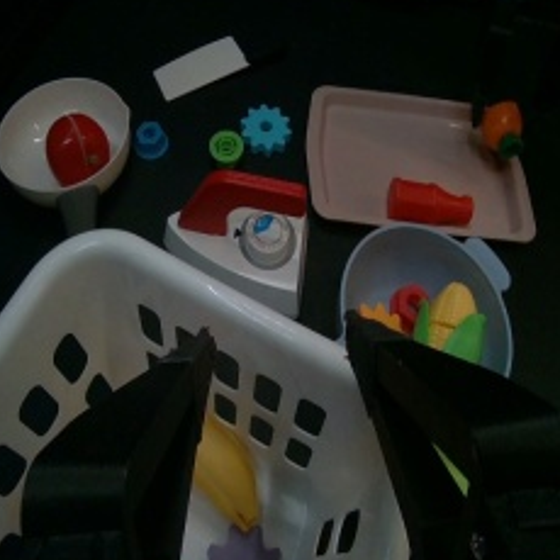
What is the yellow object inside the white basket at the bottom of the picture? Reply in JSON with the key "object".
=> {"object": "toy banana"}
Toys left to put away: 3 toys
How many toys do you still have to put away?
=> 3 toys
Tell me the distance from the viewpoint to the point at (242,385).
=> 22.2 cm
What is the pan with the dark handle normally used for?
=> It is normally used for cooking or frying food.
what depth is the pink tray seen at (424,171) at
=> 42.5 cm
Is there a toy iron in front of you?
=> Yes, there is.
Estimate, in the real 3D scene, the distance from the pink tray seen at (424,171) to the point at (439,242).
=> 12.8 cm
